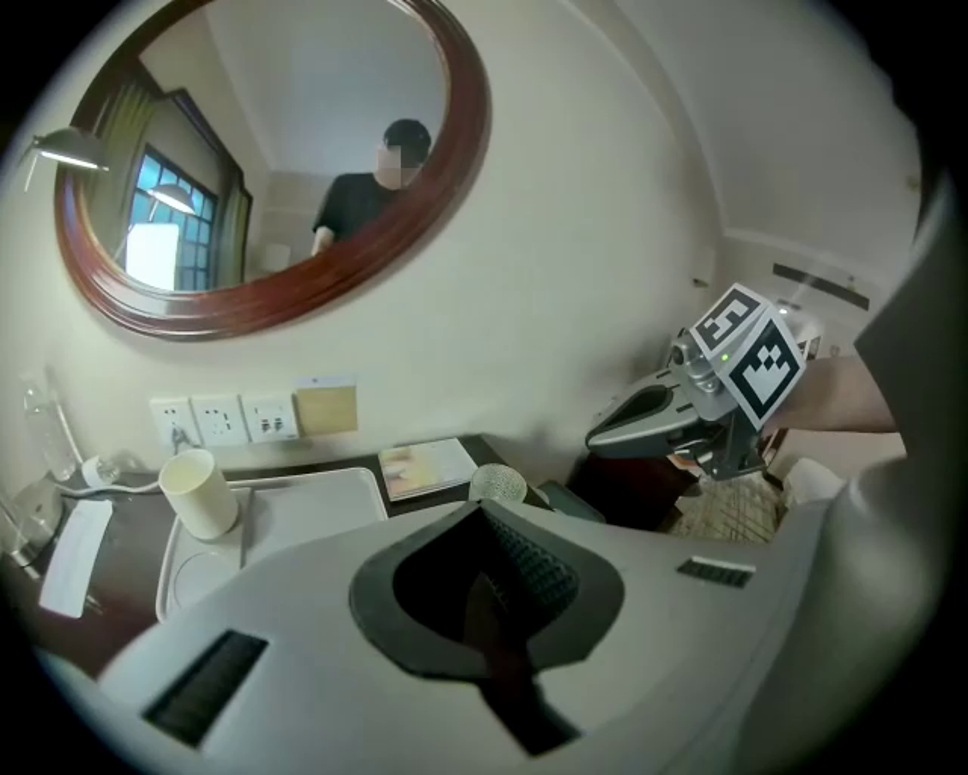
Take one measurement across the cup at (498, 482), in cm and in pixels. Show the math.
Real span ≈ 8.1 cm
Edges: (471, 481), (527, 484)
Apparent span = √((527 − 471)² + (484 − 481)²) = 56 px
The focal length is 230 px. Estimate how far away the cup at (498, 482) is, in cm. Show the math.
Depth = focal length × real span / apparent span = 230 × 8.1 / 56 = 33.3 cm
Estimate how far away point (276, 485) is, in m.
0.273
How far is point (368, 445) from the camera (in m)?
0.429
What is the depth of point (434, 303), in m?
0.399
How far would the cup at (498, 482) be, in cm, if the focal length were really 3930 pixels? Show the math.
Depth = focal length × real span / apparent span = 3930 × 8.1 / 56 = 568.4 cm
